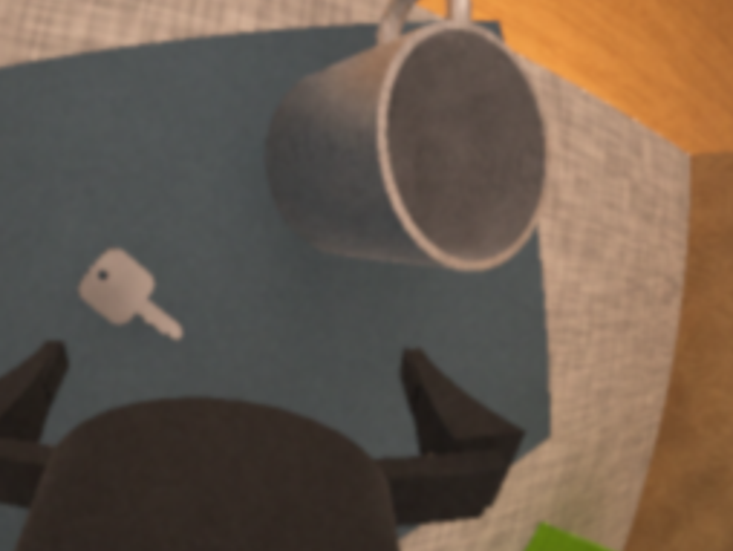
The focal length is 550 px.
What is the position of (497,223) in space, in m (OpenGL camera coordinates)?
(0.051, 0.019, -0.208)

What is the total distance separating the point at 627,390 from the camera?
0.415 metres

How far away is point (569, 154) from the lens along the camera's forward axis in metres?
0.336

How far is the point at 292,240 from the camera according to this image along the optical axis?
0.742 feet

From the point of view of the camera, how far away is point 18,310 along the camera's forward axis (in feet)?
0.544

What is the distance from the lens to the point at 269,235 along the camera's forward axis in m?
0.220

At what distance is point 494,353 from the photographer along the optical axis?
30.7 cm

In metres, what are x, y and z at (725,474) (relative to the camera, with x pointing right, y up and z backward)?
(0.350, -0.196, -0.435)

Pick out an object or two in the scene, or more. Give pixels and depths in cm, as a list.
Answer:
- mug (437, 142): 24.6 cm
- key (125, 292): 18.5 cm

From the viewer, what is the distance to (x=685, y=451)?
47.5cm

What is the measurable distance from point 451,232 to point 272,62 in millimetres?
102

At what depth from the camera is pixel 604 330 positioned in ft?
1.243
